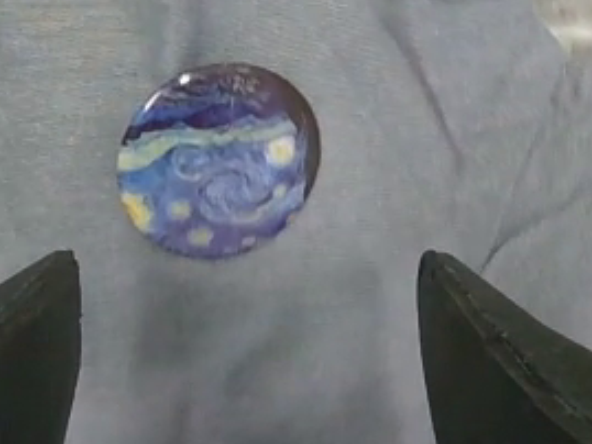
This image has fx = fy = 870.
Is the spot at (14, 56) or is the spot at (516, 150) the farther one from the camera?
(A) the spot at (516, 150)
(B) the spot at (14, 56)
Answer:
(A)
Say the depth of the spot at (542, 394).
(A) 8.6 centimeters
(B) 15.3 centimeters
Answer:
(A)
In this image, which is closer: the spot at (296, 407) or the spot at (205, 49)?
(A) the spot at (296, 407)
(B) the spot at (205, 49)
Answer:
(B)
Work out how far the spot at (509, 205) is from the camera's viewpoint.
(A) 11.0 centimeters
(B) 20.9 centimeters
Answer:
(B)
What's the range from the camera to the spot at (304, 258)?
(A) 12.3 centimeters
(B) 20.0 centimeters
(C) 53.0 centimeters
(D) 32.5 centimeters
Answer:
(B)
